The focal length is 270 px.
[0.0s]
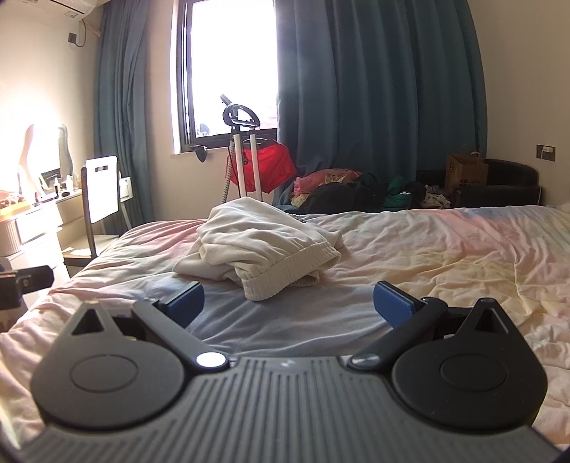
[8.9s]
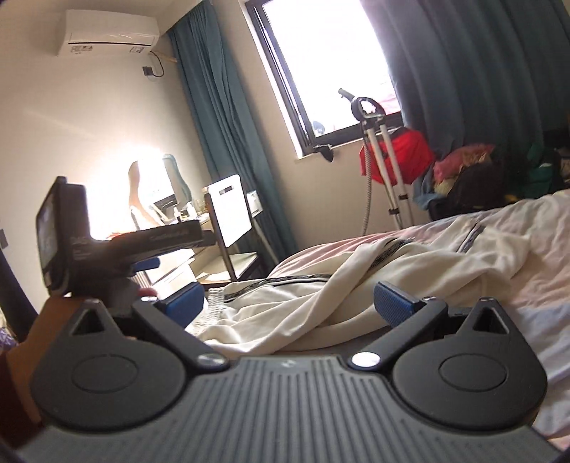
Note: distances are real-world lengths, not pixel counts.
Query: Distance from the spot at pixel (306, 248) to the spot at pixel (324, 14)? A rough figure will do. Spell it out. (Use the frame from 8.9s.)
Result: One hundred eighty-four centimetres
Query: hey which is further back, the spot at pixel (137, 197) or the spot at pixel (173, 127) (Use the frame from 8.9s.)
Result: The spot at pixel (173, 127)
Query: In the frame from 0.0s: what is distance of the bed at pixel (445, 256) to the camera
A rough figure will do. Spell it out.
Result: Fifty-two centimetres
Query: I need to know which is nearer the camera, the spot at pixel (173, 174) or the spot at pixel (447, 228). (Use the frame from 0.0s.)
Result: The spot at pixel (447, 228)
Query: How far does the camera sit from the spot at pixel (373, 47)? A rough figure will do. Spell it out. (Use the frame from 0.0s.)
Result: One hundred forty-six centimetres
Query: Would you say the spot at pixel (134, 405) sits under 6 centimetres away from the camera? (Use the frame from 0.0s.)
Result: Yes
